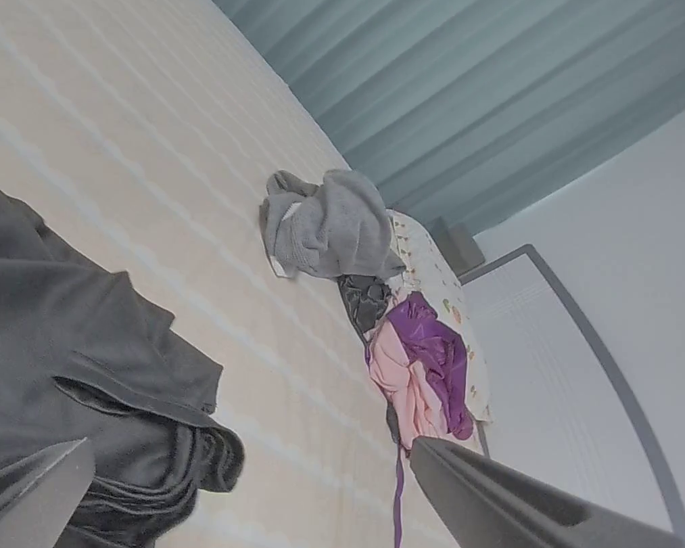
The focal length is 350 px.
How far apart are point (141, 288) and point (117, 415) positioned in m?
0.102

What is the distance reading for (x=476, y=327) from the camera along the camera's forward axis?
4.280 ft

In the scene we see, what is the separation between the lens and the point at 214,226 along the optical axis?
337 mm

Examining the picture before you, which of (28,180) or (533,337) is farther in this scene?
(533,337)

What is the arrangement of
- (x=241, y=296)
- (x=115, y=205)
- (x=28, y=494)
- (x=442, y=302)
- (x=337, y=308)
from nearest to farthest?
(x=28, y=494), (x=115, y=205), (x=241, y=296), (x=337, y=308), (x=442, y=302)

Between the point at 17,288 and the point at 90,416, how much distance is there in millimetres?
78

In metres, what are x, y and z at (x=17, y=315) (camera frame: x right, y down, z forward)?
(-0.157, 0.021, 0.125)

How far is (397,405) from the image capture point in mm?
510

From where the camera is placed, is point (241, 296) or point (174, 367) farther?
point (241, 296)

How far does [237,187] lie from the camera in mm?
422

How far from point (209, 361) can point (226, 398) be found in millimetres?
42

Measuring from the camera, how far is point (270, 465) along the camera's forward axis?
25.6cm

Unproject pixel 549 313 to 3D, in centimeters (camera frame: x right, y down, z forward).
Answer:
(71.8, 13.1, 116.6)

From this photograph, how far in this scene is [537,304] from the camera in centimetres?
122.2

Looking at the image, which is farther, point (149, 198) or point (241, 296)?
point (241, 296)

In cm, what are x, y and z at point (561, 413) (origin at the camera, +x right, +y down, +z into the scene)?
(62.7, 37.5, 89.9)

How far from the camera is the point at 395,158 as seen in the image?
5.213 ft

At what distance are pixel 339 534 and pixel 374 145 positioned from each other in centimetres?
151.2

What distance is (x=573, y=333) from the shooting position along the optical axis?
3.468ft

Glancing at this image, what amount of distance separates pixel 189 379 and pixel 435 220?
5.540ft

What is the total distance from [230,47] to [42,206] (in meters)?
0.819

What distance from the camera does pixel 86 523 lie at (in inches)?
4.38

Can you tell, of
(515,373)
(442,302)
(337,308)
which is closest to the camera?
(337,308)
